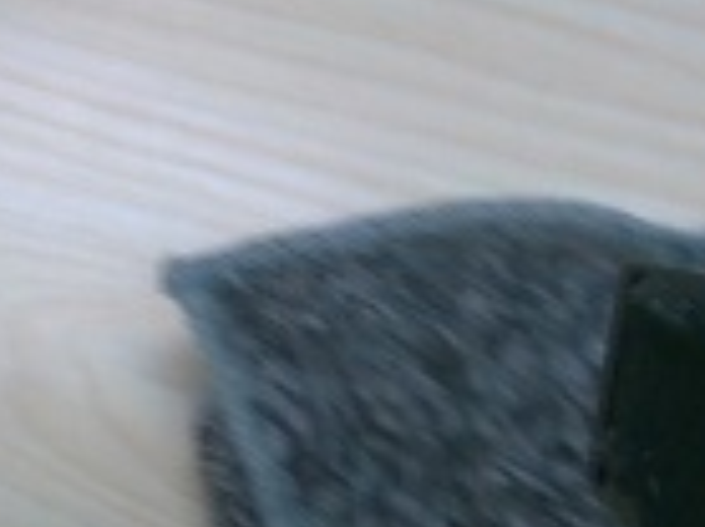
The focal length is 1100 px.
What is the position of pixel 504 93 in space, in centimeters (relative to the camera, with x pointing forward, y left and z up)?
(24.1, -3.0, 3.5)

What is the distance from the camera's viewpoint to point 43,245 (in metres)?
0.207

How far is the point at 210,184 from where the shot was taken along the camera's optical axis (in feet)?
0.723

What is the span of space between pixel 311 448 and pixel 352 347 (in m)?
0.018

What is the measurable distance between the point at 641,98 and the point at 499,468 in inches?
3.84

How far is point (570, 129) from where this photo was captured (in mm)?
240

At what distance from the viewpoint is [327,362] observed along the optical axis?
0.618 ft

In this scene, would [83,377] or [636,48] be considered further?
[636,48]

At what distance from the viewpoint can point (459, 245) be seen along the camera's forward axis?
0.638 feet

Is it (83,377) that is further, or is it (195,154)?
(195,154)

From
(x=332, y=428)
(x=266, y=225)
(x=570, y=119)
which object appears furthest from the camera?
(x=570, y=119)

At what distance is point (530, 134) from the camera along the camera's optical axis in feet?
0.781

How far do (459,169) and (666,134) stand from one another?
0.043 m

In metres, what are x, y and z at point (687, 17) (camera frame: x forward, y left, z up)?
(0.257, -0.068, 0.052)

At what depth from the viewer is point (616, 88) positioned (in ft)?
0.807

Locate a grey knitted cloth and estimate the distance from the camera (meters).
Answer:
[469,524], 0.181 meters

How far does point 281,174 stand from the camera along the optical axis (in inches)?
8.83
